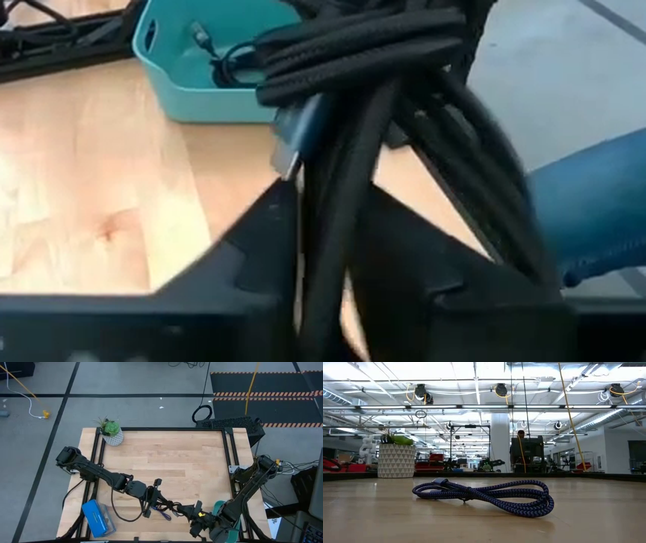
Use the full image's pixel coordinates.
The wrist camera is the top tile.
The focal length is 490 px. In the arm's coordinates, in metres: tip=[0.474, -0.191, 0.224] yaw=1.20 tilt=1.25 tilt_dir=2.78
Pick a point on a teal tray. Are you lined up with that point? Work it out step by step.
Teal tray: pixel (150, 30)
Where the gripper would land if lowered straight down: (318, 204)
Offset right in the picture ≈ -0.127 m
Offset up in the picture ≈ 0.330 m
Picture right, in the arm's axes = (cos(yaw), sin(yaw)) = (cos(1.20), sin(1.20)) = (0.362, 0.932)
Picture up, in the arm's axes = (-sin(yaw), cos(yaw)) = (-0.932, 0.362)
Move = offset right × picture right + offset up × picture up = -0.127 × (0.362, 0.932) + 0.330 × (-0.932, 0.362) = (-0.354, 0.001) m
Goal = tip + move = (0.474, -0.191) + (-0.354, 0.001) = (0.120, -0.190) m
Distance to move = √((-0.354)² + 0.001²) = 0.354 m
Lined up (within 0.02 m)? 0.354 ≥ 0.02, so no
